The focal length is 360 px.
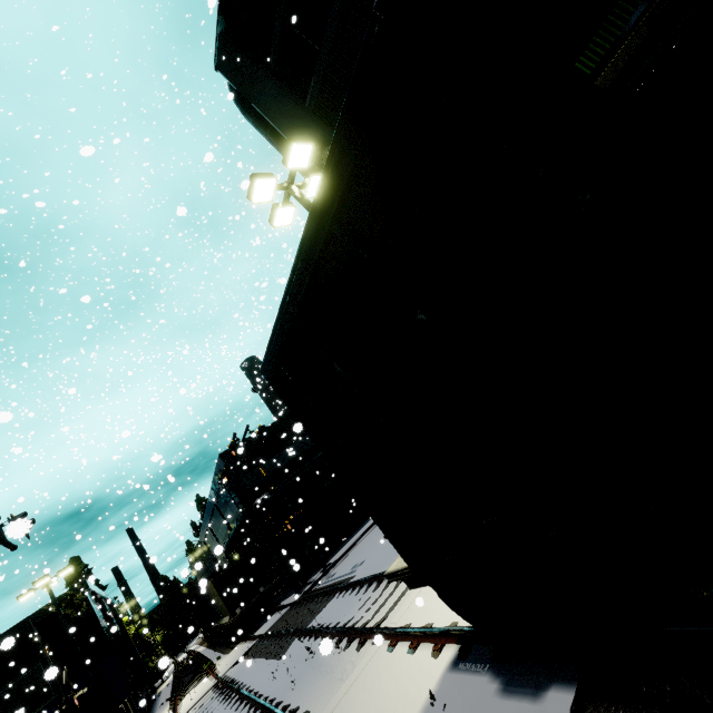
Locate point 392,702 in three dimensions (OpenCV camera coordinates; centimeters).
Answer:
(54, 512, 528)

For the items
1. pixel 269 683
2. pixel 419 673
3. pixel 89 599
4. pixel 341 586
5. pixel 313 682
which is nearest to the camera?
pixel 419 673

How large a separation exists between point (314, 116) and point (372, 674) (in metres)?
12.4

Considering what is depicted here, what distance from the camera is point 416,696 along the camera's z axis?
196 inches

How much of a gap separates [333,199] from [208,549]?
5566 centimetres

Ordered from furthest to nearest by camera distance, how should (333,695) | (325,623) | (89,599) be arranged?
(89,599)
(325,623)
(333,695)

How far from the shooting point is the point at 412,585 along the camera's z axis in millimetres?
5129

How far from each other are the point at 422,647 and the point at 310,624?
33.2 ft

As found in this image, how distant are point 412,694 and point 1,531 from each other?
505 inches

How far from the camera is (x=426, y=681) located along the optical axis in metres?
5.11

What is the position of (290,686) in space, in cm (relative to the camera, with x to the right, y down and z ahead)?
(-175, 872, 941)

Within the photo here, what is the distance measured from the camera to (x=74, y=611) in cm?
2717

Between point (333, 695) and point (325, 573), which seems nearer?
point (333, 695)

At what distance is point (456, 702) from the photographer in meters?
4.32

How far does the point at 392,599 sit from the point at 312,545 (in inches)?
612

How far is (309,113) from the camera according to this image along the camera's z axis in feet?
30.6

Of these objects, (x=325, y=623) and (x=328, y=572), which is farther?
(x=328, y=572)

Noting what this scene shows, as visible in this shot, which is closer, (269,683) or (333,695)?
(333,695)

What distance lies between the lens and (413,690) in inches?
203

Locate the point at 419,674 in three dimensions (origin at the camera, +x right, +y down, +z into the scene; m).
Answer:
(0.95, 4.80, 5.38)

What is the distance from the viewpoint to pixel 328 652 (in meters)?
4.10

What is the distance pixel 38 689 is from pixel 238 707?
2534 cm

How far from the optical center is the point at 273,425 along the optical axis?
1184 inches
